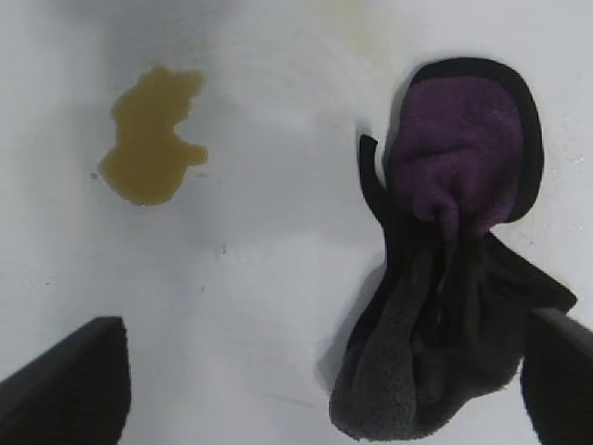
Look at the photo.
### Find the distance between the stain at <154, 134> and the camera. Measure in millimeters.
I'd say 294 millimeters.

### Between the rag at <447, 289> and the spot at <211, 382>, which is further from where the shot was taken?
The spot at <211, 382> sits farther back.

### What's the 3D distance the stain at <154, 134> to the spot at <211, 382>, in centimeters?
Somewhere around 12.7 centimeters.

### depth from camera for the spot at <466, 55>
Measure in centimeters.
25.4 centimeters, roughly.

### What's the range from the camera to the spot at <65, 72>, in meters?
0.305 meters.

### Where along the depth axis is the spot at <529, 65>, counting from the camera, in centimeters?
Around 24.8 centimeters.

